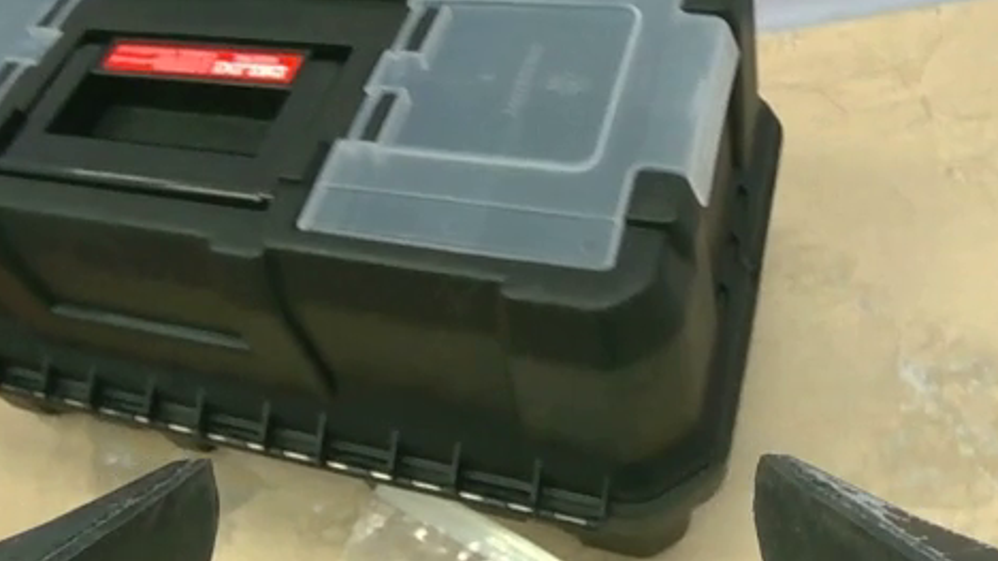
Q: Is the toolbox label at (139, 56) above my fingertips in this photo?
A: Yes.
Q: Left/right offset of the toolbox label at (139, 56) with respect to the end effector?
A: 5.3 inches left, approximately.
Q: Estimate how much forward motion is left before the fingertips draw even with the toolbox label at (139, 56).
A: 9.5 inches or so.
